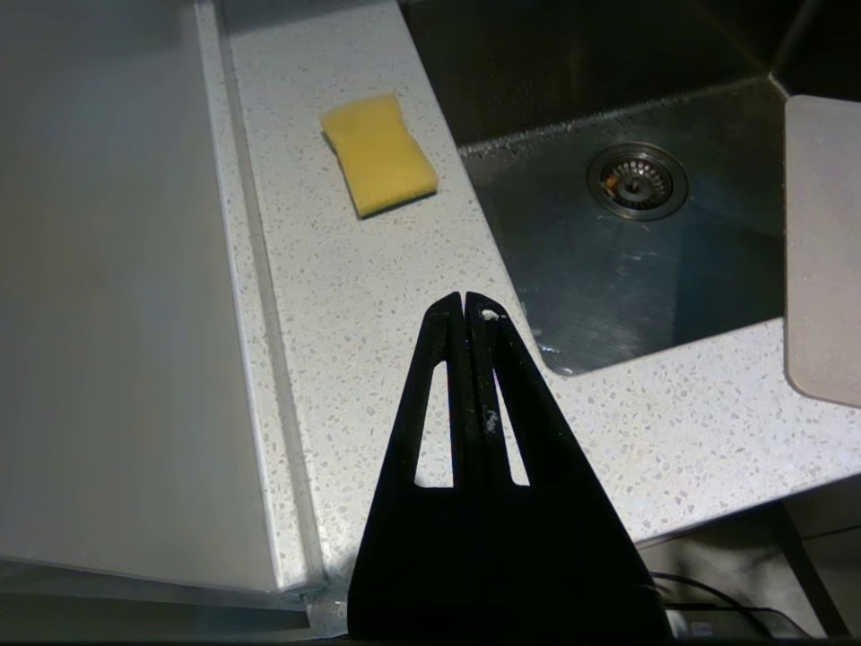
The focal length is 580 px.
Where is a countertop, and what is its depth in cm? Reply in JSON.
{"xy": [380, 269], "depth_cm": 39.8}
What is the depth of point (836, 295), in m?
0.373
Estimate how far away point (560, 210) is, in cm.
69.4
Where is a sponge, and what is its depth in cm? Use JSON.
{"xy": [378, 154], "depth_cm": 41.9}
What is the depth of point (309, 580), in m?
0.284
